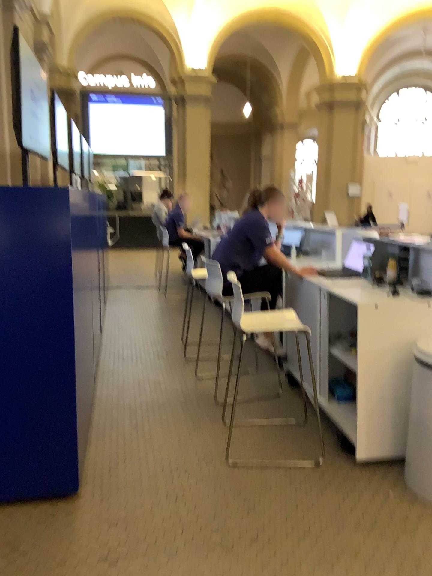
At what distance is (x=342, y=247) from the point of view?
4.12m

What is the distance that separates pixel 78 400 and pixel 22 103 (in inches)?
73.6

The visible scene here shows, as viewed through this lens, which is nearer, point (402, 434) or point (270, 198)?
point (402, 434)

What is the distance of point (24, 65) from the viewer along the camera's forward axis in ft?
7.56

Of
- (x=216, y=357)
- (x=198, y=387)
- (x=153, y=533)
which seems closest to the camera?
(x=153, y=533)

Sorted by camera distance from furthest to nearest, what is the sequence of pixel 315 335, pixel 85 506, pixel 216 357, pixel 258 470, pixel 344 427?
pixel 216 357, pixel 315 335, pixel 344 427, pixel 258 470, pixel 85 506

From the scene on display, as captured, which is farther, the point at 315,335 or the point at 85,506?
the point at 315,335

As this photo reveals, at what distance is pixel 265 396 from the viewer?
356 cm

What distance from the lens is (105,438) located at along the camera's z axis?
288cm

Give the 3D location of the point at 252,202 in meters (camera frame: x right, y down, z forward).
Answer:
(0.25, -0.59, 3.41)

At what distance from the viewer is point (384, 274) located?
11.0 ft

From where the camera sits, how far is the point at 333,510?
226cm

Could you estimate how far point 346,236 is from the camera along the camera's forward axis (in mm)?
4113

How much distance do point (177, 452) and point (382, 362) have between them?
4.08 ft

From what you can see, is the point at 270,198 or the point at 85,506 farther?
the point at 270,198

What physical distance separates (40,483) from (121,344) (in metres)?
2.44

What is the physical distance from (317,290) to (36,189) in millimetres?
1846

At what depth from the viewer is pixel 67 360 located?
2.24 metres

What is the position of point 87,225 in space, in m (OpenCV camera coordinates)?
(-0.61, -0.29, 2.27)

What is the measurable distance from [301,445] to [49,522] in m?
1.42

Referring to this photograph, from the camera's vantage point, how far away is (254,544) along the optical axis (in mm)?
2027

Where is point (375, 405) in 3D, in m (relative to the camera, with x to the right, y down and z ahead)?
(0.85, 0.63, 2.56)

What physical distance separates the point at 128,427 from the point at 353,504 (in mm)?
1420
